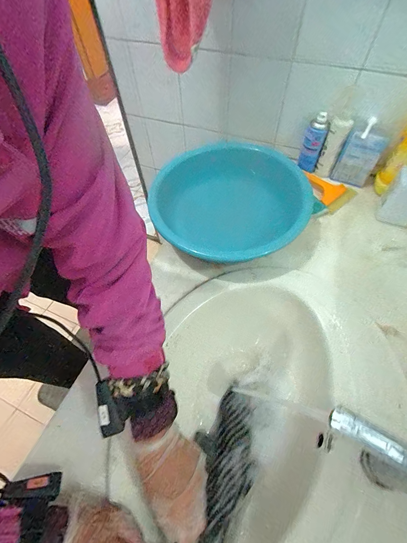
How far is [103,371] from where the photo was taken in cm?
35.0

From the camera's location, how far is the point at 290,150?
28.01 inches

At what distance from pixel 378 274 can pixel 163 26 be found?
2.189 ft

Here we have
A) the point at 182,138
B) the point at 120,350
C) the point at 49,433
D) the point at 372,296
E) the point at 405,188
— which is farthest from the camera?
the point at 182,138

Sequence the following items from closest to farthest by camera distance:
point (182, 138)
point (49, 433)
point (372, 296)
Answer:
point (49, 433) < point (372, 296) < point (182, 138)

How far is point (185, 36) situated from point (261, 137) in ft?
1.066

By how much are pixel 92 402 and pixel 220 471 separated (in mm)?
247

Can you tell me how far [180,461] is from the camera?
0.320 meters

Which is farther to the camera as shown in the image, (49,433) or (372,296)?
(372,296)

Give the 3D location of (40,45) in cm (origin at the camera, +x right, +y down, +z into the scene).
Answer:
(-8.5, -11.8, 13.2)

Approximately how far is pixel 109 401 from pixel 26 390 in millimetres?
1122

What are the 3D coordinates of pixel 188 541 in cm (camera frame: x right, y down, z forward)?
(-1.7, 30.7, 28.7)

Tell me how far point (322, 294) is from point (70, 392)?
0.509m

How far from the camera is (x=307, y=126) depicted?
636mm

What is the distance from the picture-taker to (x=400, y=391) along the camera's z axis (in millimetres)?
416

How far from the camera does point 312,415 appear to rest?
493mm

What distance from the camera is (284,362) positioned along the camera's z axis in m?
0.543

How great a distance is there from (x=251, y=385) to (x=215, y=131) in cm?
73.0

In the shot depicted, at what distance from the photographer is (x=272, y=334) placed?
556mm

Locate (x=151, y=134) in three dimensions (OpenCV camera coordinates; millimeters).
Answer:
(-183, -481, 881)

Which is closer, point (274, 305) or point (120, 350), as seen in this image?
point (120, 350)

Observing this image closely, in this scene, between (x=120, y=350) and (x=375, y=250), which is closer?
(x=120, y=350)

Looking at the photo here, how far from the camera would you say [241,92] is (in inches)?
26.65
